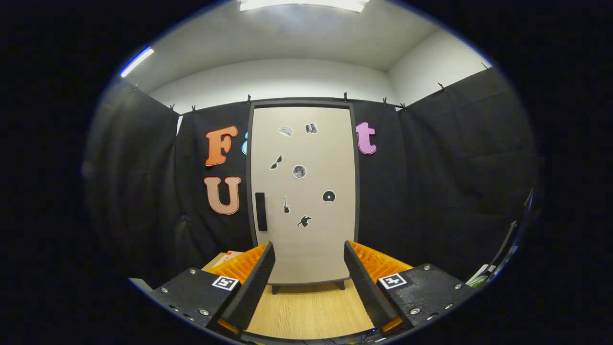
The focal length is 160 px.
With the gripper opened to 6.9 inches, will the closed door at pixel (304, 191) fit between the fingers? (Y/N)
N
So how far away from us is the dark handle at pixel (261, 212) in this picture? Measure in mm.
488 millimetres
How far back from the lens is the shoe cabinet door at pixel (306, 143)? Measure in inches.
20.9 inches
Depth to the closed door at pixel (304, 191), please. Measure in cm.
52.5 centimetres
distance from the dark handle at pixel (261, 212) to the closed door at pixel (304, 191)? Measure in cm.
16.4 centimetres
